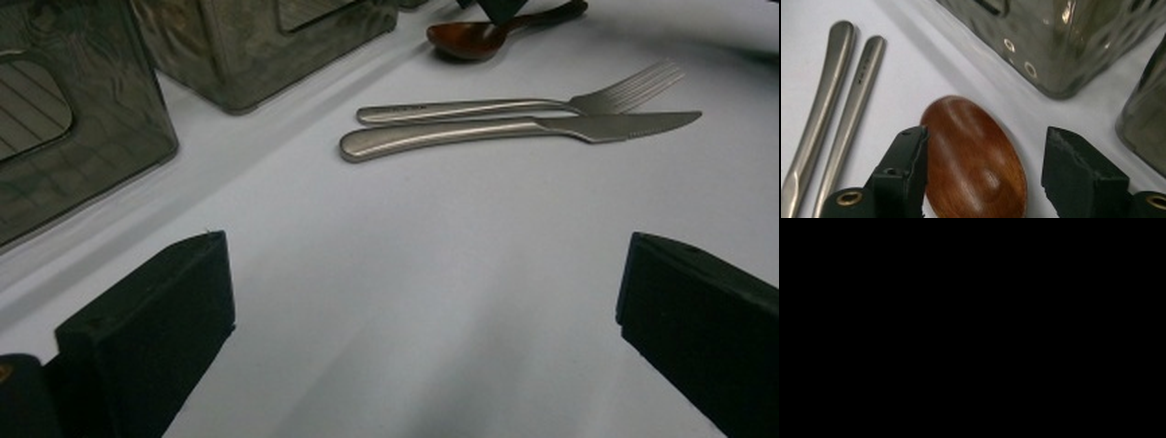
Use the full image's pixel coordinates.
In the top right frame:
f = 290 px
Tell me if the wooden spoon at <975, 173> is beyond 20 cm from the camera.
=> no
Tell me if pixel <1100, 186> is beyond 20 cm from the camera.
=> no
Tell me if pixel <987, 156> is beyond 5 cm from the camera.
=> yes
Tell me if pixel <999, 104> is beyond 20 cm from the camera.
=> no
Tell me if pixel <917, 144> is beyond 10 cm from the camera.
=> no
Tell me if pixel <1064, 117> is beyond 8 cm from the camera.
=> yes
